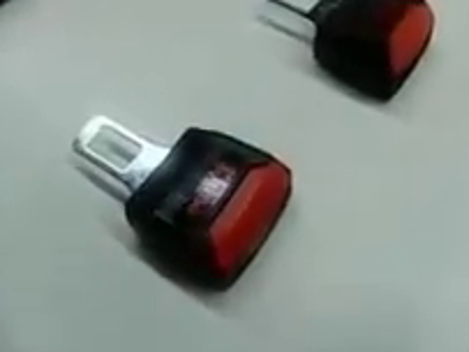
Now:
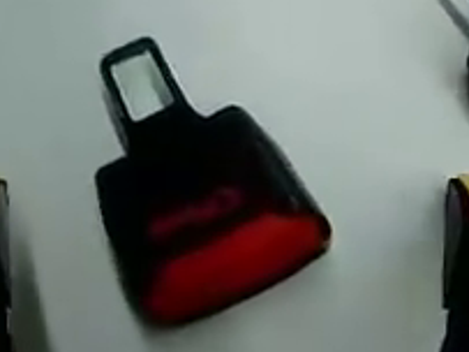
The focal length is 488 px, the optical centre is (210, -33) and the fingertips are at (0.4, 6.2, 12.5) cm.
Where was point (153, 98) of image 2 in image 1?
[126, 152]
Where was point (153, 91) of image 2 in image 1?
[124, 148]
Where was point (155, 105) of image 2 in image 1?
[131, 156]
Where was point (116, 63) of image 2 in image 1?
[85, 141]
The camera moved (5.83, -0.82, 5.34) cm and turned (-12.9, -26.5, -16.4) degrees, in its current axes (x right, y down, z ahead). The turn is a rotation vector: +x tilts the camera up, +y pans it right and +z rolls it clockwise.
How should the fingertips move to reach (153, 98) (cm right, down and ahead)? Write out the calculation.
Same point in image 1: (126, 152)
Lens distortion: noticeable, but triangulation still works here
Corrected for the turn = (126, 152) rotated by (12.9, 26.5, 16.4) degrees = (321, 38)
Parallax in x = 321 - 153 = 168 px
Pixels from centre = 321 - 210 = 111 px
Depth = (focal length * move right - pixels from centre * move ahead) / parallax = (488 * 5.83 - 111 * 5.34) / 168 = (2845.04 - 592.74) / 168 = 2252.3 / 168 = 13.4 cm
Right of the camera = (x - centre x) * depth / focal length = (153 - 210) * 13.4 / 488 = -1.6 cm
Down from the camera = (y - centre y) * depth / focal length = (98 - (-33)) * 13.4 / 488 = 3.6 cm
Offset = (right, down, depth) - fingertips = (-1.6, 3.6, 13.4) - (0.4, 6.2, 12.5) = (-2.0, -2.6, 0.9) cm
Would closing now pinch that exact spot? no
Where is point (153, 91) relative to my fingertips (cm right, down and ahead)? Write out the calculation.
Same point in image 1: (124, 148)
Lens distortion: noticeable, but triangulation still works here
Corrected for the turn = (124, 148) rotated by (12.9, 26.5, 16.4) degrees = (320, 33)
Parallax in x = 320 - 153 = 167 px
Pixels from centre = 320 - 210 = 110 px
Depth = (focal length * move right - pixels from centre * move ahead) / parallax = (488 * 5.83 - 110 * 5.34) / 167 = (2845.04 - 587.4) / 167 = 2257.64 / 167 = 13.5 cm
Right of the camera = (x - centre x) * depth / focal length = (153 - 210) * 13.5 / 488 = -1.6 cm
Down from the camera = (y - centre y) * depth / focal length = (91 - (-33)) * 13.5 / 488 = 3.4 cm
Offset = (right, down, depth) - fingertips = (-1.6, 3.4, 13.5) - (0.4, 6.2, 12.5) = (-2.0, -2.8, 1.0) cm
Would closing now pinch that exact spot? no
